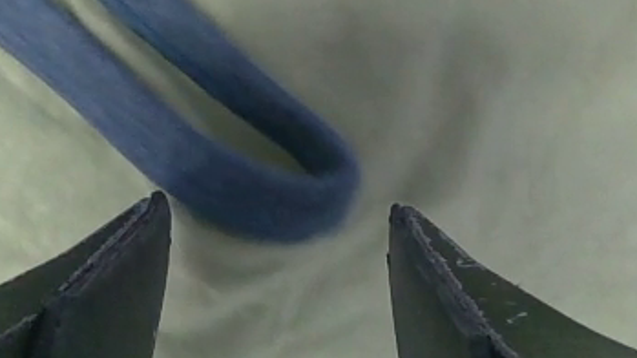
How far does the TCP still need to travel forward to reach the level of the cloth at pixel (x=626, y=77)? about 5.5 cm
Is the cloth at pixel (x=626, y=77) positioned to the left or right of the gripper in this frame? right
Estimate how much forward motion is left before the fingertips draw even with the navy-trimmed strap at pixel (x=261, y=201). about 1.2 cm
